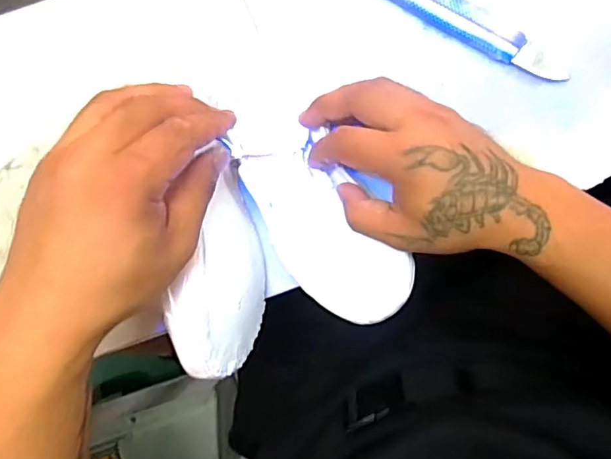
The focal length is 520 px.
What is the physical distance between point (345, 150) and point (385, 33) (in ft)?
0.379

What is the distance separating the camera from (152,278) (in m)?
0.297

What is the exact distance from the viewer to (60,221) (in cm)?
27.0

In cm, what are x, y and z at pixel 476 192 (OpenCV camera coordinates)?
(10.1, -2.2, 29.4)

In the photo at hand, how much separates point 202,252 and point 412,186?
0.138 meters

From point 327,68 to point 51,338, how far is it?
0.796ft

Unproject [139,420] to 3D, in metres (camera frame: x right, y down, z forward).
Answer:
(-0.286, 0.336, 1.091)

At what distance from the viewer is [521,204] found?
292 millimetres

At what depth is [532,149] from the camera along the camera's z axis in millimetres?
352

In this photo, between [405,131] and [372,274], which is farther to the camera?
[372,274]

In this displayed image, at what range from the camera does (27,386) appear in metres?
0.284

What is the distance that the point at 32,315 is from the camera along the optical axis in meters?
0.281

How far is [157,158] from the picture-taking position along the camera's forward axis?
0.278 metres

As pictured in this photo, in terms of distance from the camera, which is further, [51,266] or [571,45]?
[571,45]

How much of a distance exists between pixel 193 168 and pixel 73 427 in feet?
0.477

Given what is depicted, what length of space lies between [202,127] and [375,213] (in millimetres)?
117

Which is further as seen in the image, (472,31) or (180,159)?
(472,31)

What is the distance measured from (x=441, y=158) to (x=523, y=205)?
0.058m

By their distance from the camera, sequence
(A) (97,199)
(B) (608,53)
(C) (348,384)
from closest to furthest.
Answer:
(A) (97,199) → (B) (608,53) → (C) (348,384)

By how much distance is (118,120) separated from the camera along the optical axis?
0.289 meters

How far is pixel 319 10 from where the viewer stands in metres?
0.383

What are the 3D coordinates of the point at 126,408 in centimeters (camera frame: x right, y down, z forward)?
(-32.1, 32.7, 113.9)

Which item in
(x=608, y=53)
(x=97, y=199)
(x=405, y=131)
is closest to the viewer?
(x=97, y=199)
